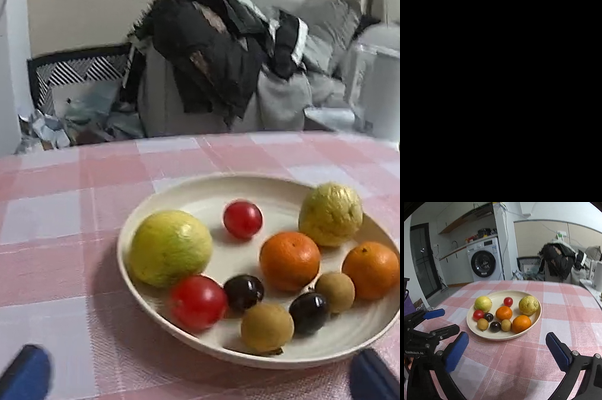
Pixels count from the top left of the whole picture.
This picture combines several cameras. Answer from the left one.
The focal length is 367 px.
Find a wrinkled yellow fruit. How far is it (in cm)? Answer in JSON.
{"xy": [329, 214], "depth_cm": 25.0}
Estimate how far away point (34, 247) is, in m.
0.268
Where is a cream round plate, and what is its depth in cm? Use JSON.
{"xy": [388, 234], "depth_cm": 25.3}
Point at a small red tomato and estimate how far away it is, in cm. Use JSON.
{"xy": [242, 220], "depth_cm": 26.7}
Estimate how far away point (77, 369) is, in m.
0.184
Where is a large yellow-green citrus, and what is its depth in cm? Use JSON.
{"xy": [171, 247], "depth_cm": 20.5}
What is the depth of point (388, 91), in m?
0.734
